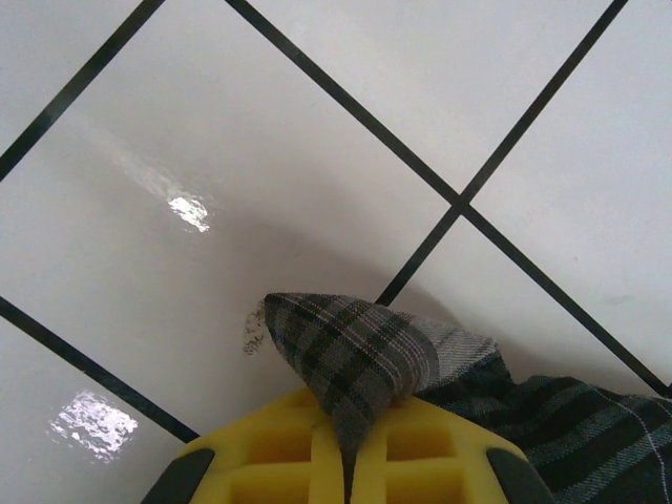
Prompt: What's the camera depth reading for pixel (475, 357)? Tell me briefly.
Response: Estimated at 10.8 cm.

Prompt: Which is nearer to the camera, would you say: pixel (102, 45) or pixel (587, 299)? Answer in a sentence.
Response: Pretty sure it's pixel (102, 45).

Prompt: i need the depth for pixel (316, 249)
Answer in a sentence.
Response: It's about 11.7 cm away.

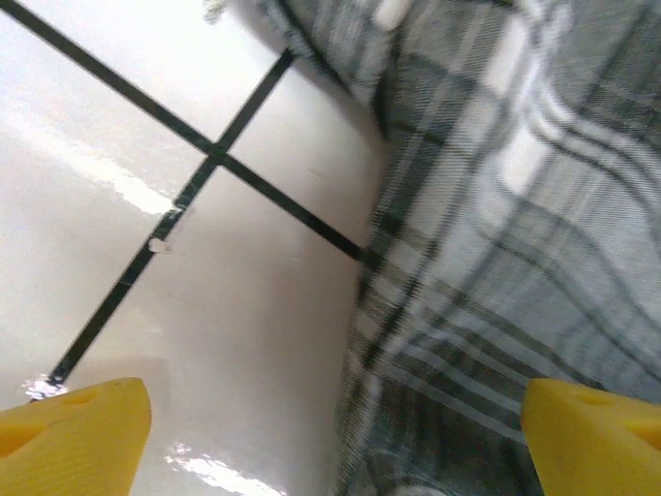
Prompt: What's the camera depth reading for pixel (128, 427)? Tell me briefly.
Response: Estimated at 8.6 cm.

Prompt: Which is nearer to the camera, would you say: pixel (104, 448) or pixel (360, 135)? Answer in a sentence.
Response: Pretty sure it's pixel (104, 448).

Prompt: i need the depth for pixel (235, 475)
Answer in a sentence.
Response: It's about 11.4 cm away.

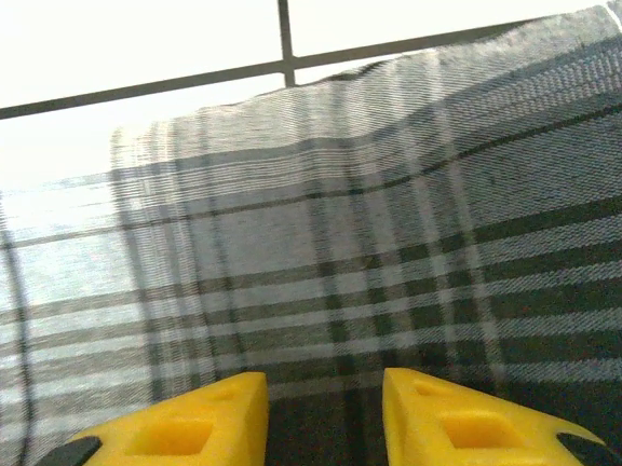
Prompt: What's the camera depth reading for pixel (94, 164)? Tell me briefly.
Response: Estimated at 10.6 cm.

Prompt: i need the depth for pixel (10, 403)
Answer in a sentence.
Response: It's about 10.4 cm away.

